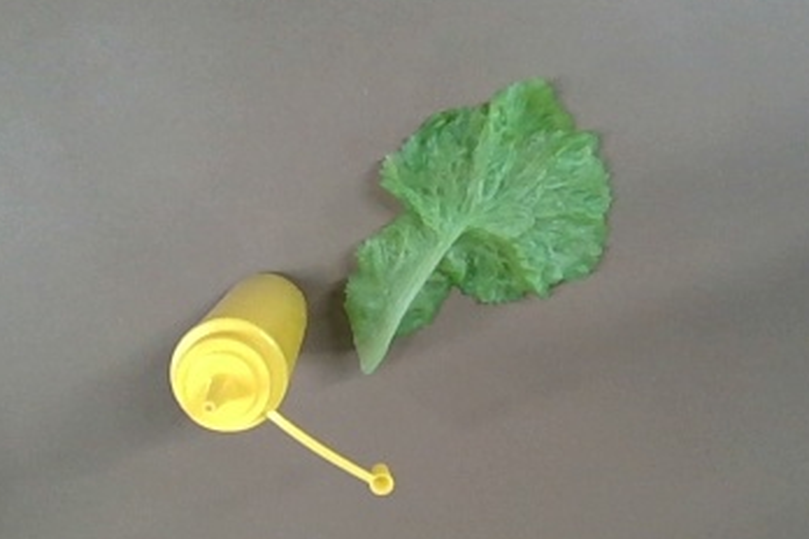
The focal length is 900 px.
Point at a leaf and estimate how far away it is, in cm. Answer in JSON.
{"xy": [500, 184], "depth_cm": 47.0}
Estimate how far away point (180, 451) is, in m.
0.52
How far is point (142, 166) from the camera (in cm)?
48.5
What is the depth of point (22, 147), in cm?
48.3
